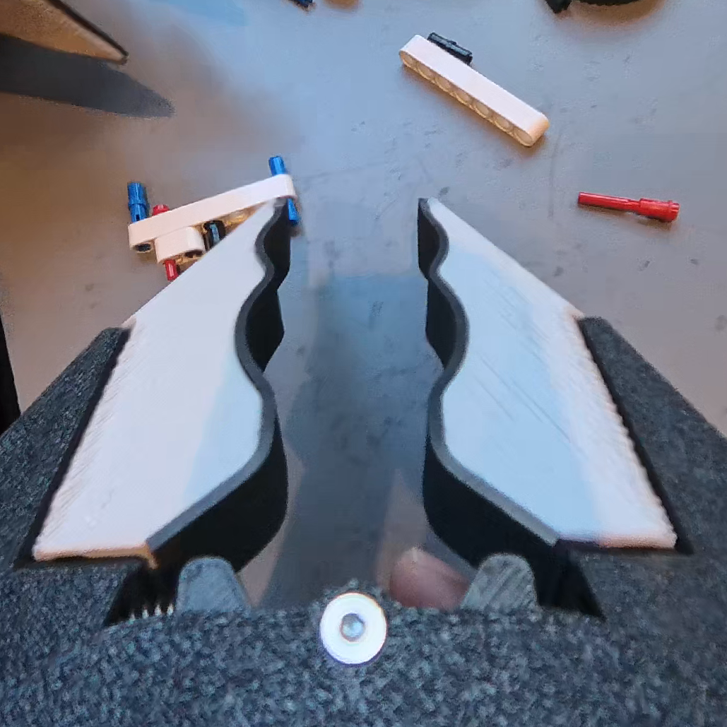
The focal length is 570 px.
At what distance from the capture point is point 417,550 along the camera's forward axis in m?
0.15

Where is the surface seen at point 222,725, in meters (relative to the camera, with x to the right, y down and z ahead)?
(-0.011, 0.028, 0.051)

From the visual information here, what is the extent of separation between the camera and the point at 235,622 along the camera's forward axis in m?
0.06

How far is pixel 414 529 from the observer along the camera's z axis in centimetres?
15.3

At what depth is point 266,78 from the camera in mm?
186

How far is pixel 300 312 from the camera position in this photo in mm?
169

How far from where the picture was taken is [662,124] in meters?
0.16

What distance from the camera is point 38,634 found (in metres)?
0.06

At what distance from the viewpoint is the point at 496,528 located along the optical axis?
2.84 inches

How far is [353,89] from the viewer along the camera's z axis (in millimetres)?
179
